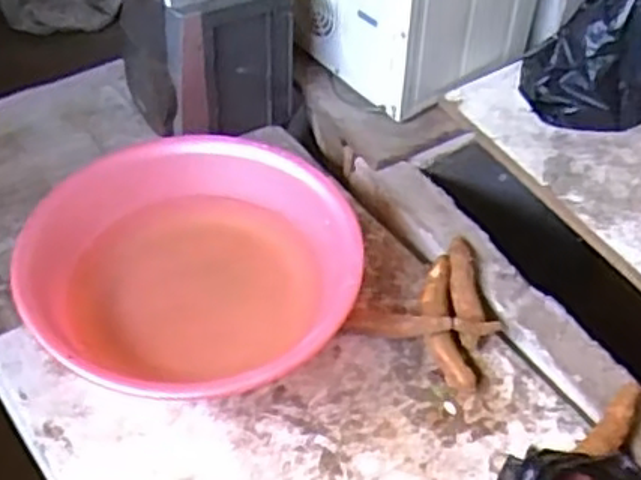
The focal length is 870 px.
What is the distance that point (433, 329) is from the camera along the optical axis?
1.10 m

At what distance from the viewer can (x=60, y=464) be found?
101.6 cm

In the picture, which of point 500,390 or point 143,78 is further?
point 143,78

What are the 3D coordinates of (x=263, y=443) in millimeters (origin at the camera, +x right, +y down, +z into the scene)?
(-67, 241, 1033)

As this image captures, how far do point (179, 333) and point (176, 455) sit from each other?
0.569ft

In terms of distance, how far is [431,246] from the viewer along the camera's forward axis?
127.5 cm

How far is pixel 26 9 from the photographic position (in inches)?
105.07

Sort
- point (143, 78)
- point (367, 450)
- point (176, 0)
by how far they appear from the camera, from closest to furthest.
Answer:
point (367, 450) < point (176, 0) < point (143, 78)

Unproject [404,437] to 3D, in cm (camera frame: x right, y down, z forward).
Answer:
(10.1, 23.7, 104.5)

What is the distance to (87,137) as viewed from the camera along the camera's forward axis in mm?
1425

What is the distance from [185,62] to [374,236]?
1.211ft

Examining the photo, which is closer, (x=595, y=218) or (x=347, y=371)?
(x=347, y=371)

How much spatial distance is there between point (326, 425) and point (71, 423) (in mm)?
304

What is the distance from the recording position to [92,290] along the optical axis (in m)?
1.12

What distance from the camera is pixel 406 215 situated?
1.30 metres

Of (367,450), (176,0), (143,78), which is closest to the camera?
(367,450)

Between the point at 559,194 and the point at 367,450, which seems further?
the point at 559,194

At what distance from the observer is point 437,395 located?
107.8 centimetres

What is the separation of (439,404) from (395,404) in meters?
0.05

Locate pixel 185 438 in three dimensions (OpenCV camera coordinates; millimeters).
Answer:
(-159, 235, 1032)

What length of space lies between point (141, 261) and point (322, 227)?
24.2 centimetres

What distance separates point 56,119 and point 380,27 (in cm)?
57.5

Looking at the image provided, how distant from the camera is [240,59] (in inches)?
51.65
